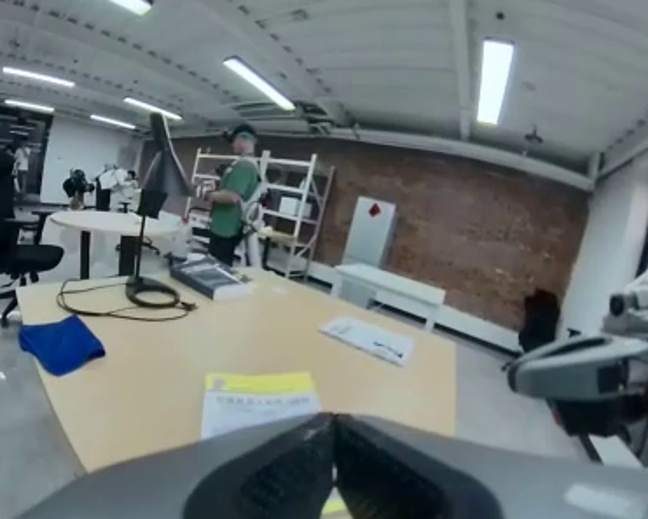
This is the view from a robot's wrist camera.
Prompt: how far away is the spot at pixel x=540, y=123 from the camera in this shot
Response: 234.2 cm.

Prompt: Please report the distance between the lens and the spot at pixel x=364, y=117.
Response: 403.2 cm.

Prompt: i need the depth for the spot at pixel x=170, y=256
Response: 328.0 cm.

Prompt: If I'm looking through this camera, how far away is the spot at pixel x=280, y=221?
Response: 472.3 cm.

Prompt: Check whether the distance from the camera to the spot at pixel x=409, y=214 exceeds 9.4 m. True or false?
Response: False.

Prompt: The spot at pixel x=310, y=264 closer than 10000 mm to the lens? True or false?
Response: True.

